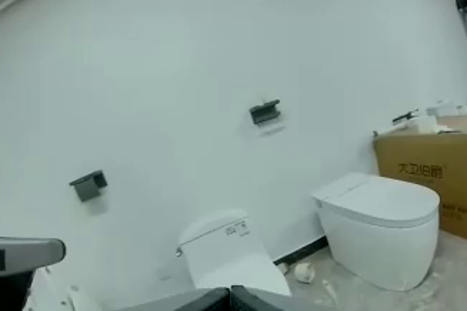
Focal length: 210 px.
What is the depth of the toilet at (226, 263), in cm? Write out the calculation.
Actual span ≈ 38.5 cm
Edges: (192, 278), (264, 248)
Span in the image = √((264 − 192)² + (278 − 248)²) = 78 px
Distance = focal length × actual span ÷ span in the image = 210 × 38.5 ÷ 78 = 103.7 cm
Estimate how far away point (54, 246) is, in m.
0.174
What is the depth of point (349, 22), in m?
1.276
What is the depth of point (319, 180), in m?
1.420
